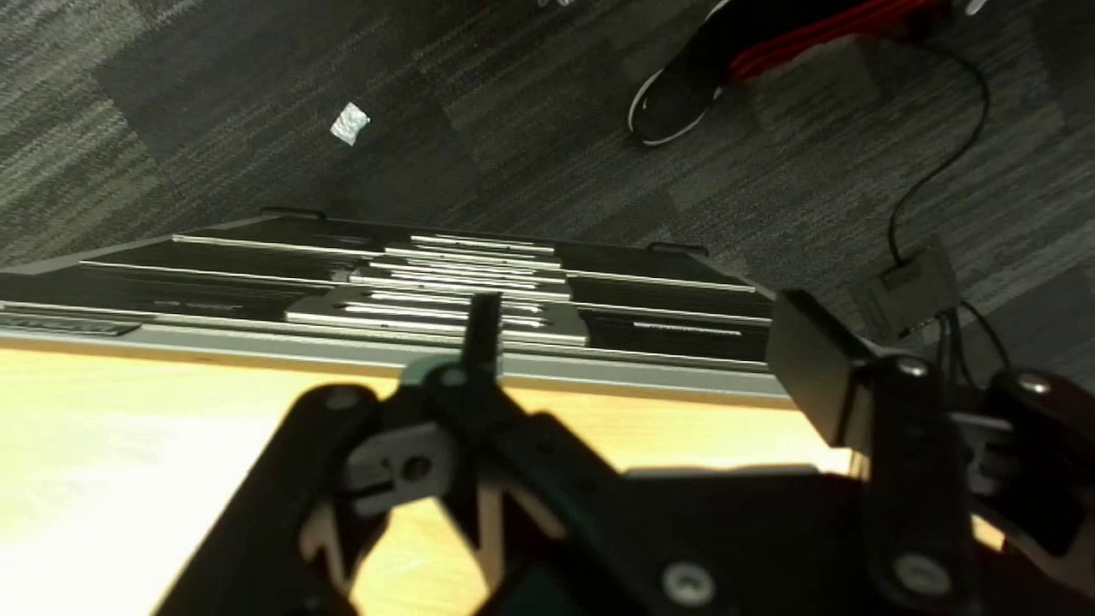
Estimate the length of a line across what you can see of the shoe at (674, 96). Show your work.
Real size ≈ 12.0 cm
Opposite edges: (654, 73), (697, 123)
Size in the image = √((697 − 654)² + (123 − 73)²) = 66 px
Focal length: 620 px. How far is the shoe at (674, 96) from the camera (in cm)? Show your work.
Depth = focal length × real size ÷ size in the image = 620 × 12.0 ÷ 66 = 112.7 cm
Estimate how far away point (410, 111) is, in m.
1.163
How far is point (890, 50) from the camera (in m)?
1.168
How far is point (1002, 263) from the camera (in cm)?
127.8
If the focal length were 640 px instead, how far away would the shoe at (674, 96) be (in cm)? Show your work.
Depth = focal length × real size ÷ size in the image = 640 × 12.0 ÷ 66 = 116.4 cm
